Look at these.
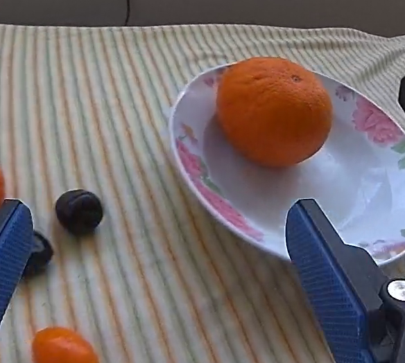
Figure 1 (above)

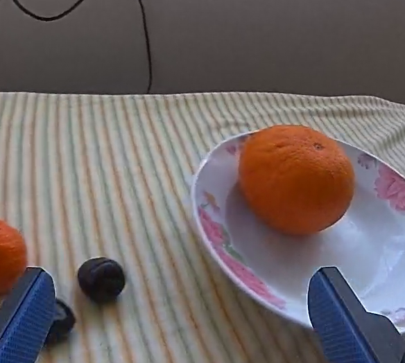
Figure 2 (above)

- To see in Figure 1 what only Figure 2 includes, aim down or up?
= up
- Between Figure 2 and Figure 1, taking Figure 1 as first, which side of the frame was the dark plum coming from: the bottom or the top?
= the top
